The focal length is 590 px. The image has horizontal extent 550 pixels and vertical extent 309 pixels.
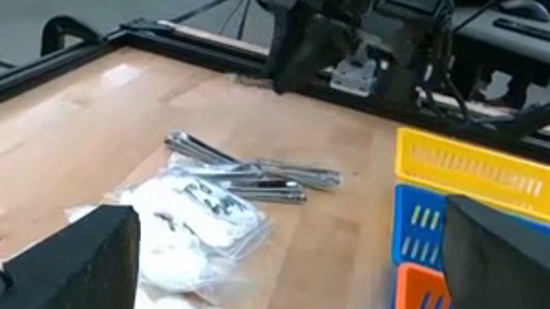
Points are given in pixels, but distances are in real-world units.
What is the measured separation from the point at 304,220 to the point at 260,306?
12.6 centimetres

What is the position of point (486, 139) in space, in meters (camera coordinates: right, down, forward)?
(0.258, -0.019, 0.746)

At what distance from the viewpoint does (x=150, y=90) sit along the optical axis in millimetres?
694

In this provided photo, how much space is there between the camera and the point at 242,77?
81.3 centimetres

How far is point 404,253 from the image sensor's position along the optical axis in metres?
0.421

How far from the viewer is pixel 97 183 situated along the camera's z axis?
47.4cm

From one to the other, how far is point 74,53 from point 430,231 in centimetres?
47.6

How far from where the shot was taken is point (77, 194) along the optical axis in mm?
452

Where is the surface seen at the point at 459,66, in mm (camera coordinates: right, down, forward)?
(348, -168, 1143)

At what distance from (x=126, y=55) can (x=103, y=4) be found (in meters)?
2.824

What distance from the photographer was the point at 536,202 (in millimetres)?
558

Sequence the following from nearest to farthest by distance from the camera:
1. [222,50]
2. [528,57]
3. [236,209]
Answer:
[236,209]
[222,50]
[528,57]

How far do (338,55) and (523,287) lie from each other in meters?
0.468

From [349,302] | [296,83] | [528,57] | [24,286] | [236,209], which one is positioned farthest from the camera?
[528,57]

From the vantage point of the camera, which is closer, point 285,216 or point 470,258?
point 470,258

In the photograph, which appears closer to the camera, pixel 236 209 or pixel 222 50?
pixel 236 209

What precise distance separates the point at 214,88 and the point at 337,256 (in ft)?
1.165

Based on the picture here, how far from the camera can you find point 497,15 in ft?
4.155

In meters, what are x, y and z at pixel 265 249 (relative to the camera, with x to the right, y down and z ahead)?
(-0.008, 0.070, 0.445)

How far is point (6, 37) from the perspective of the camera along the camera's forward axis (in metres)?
2.583

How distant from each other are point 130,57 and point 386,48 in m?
0.337

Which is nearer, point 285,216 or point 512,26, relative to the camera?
point 285,216

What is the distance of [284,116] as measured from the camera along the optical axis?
711mm
